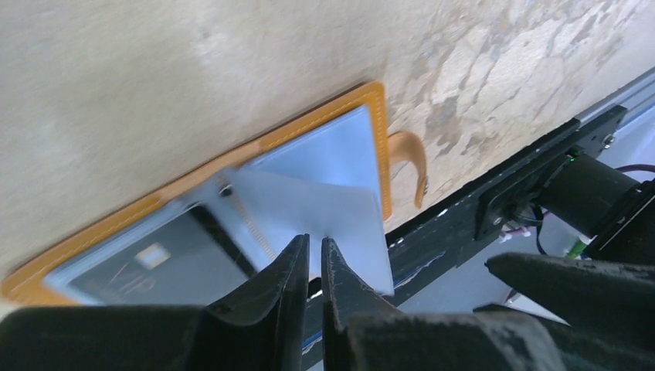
<question>Turning the photo 90 degrees so its left edge becomes the bottom, would the grey credit card at pixel (x=183, y=266) be below or above the gripper?</question>
<answer>Below.</answer>
<question>Which way should the gripper drift, left or right, to steer clear of the grey credit card at pixel (x=183, y=266)?</question>
<answer>Right.</answer>
